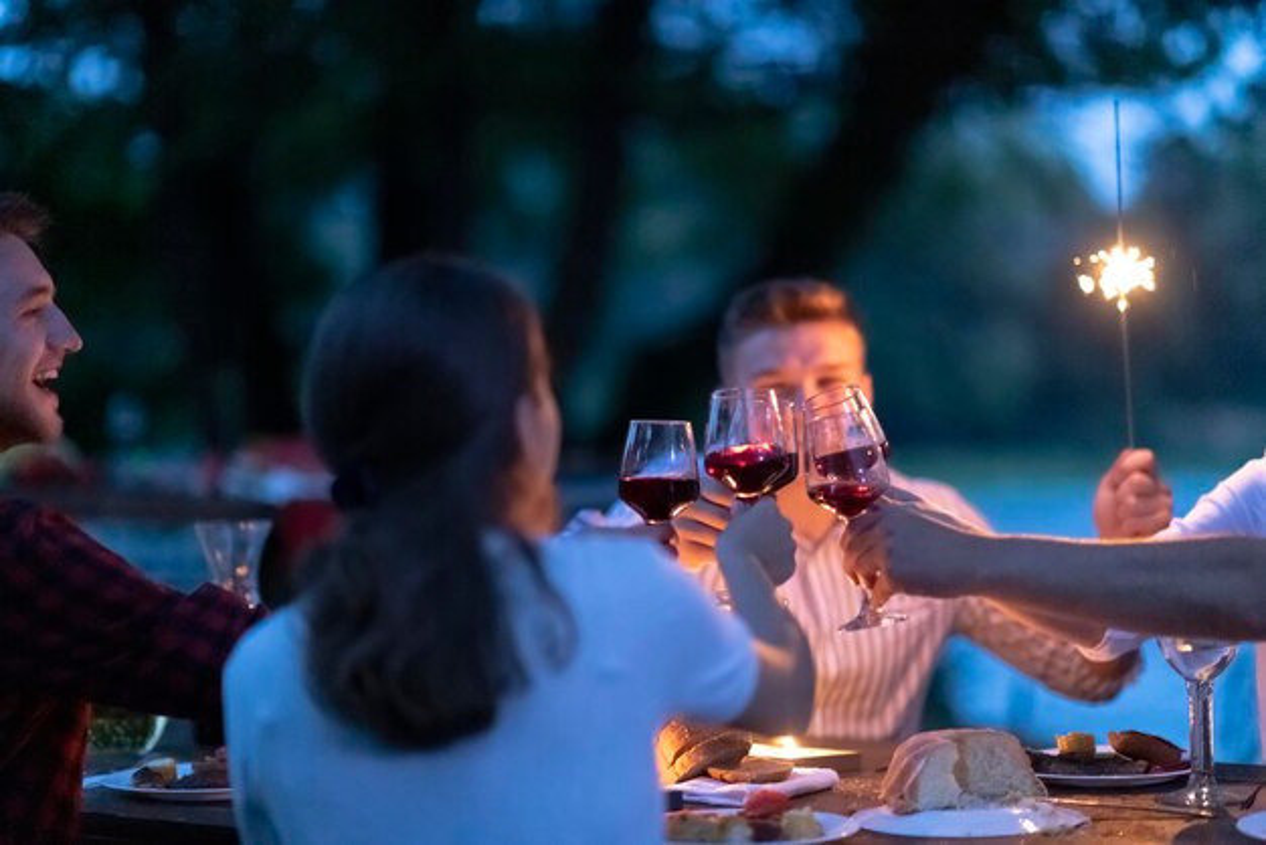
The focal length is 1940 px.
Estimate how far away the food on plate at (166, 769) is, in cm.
294.9
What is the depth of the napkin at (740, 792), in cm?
279.3
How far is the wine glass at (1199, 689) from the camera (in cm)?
268.9
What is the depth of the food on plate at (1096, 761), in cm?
291.2
